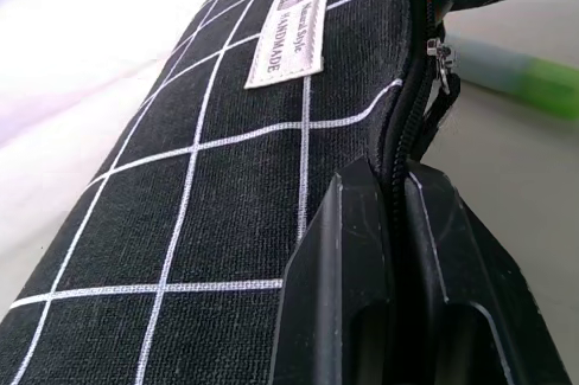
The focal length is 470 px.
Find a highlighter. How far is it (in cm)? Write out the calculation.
Position in the image: (525, 82)
Edge pixels: (507, 96), (518, 53)
Size in pixels = sqrt((518 - 507)**2 + (96 - 53)**2) = 44 px
Real size ~ 2.2 cm
Depth = focal length * real size / size in pixels = 470 * 2.2 / 44 = 23.5 cm
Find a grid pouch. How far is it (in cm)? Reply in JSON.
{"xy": [205, 213], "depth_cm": 12.2}
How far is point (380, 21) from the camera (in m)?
0.14
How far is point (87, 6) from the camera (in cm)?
31.9
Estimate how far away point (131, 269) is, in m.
0.12
